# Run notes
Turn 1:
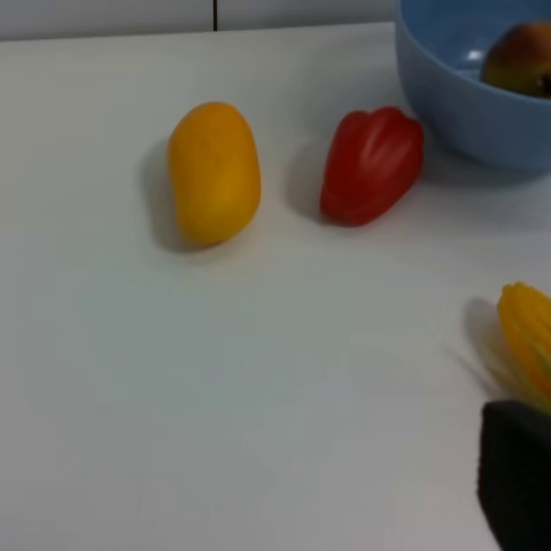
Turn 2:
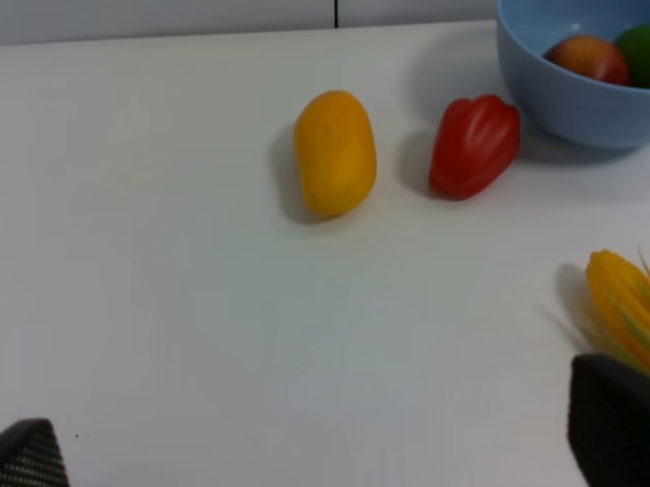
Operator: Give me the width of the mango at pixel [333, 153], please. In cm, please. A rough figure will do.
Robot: Approximately 5 cm.
